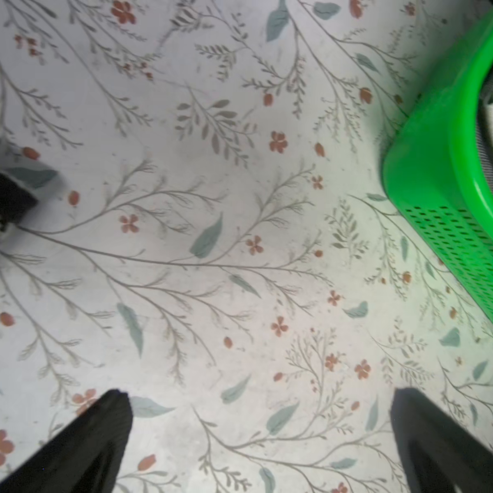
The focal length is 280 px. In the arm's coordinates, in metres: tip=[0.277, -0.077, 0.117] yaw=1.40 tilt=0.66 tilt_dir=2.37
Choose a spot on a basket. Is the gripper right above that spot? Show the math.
Basket: at (435, 180)
Spot straight below the gripper: (197, 332)
Gap right in the picture: about 0.153 m
Gap up in the picture: about 0.099 m
Picture right, in the arm's axes = (cos(yaw), sin(yaw)) = (cos(1.40), sin(1.40)) = (0.170, 0.985)
Picture up, in the arm's axes = (-sin(yaw), cos(yaw)) = (-0.985, 0.170)
Move = gap right * picture right + gap up * picture up = 0.153 * (0.170, 0.985) + 0.099 * (-0.985, 0.170) = (-0.072, 0.168) m
Target = tip + move = (0.277, -0.077) + (-0.072, 0.168) = (0.205, 0.091) m
Distance to move = sqrt((-0.072)^2 + 0.168^2) = 0.183 m
Lined up (within 0.02 m)? 0.183 >= 0.02, so no
